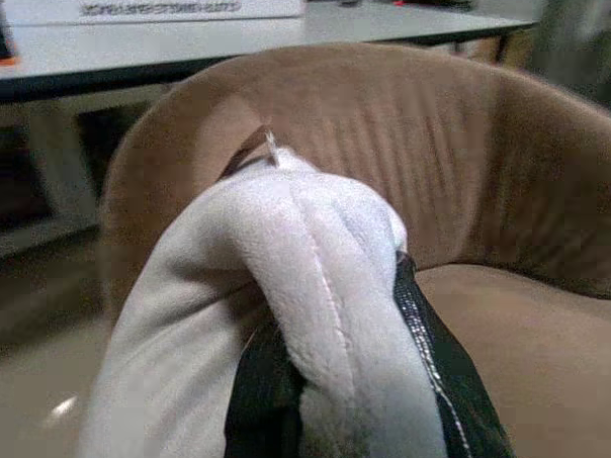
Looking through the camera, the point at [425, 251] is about 0.73 meters away.
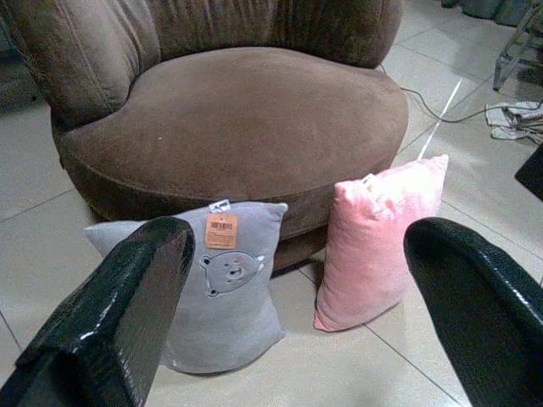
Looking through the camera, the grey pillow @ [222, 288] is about 0.51 meters away.
